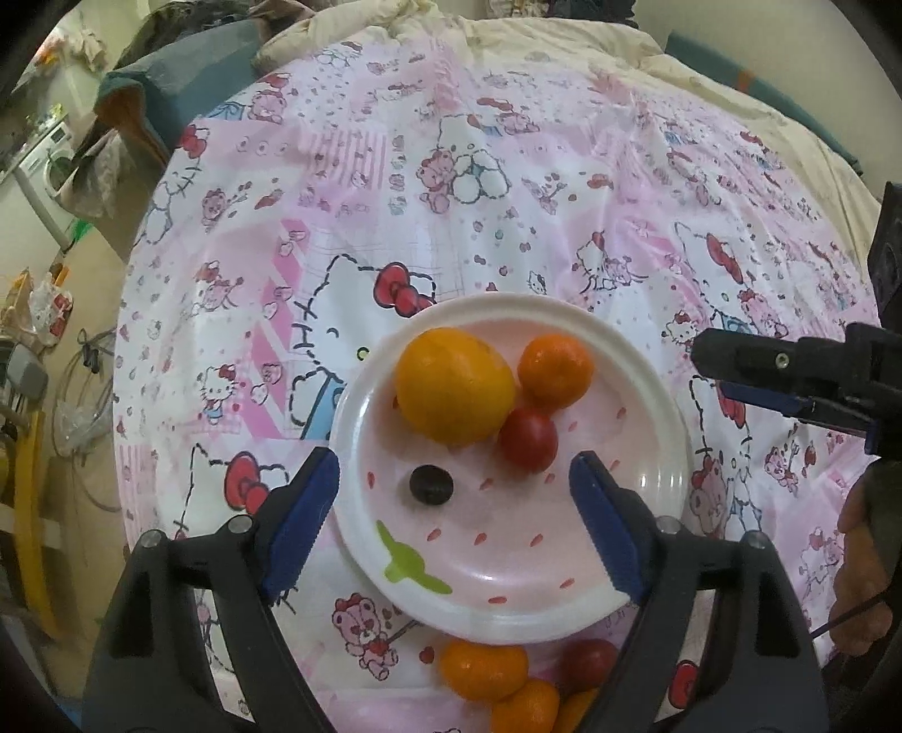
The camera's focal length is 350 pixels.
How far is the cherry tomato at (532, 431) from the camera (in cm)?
18.7
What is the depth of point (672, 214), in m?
0.278
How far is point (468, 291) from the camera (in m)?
0.233
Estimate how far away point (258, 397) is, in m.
0.178
